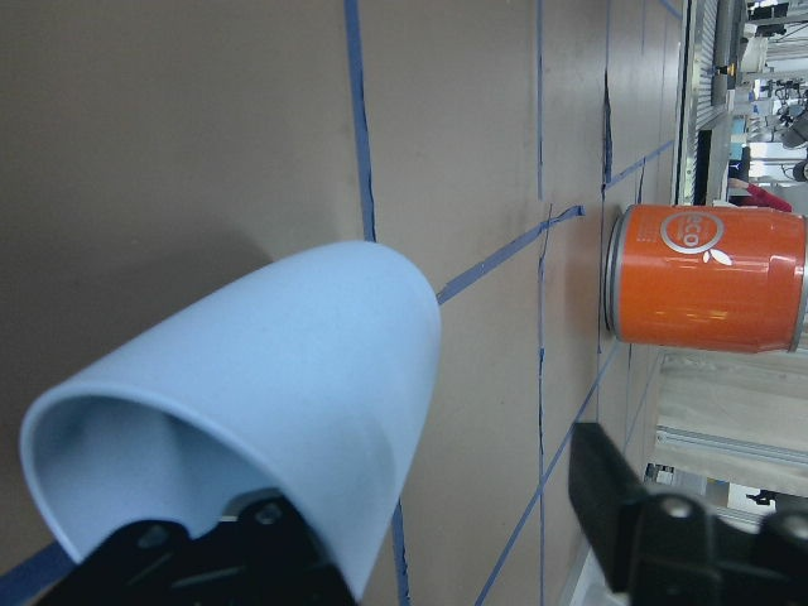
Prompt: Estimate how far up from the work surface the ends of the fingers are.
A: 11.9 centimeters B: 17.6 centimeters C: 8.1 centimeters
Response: C: 8.1 centimeters

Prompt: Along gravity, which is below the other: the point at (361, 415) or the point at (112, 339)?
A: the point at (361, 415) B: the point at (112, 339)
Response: B: the point at (112, 339)

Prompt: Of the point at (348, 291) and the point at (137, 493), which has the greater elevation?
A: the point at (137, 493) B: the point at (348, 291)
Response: B: the point at (348, 291)

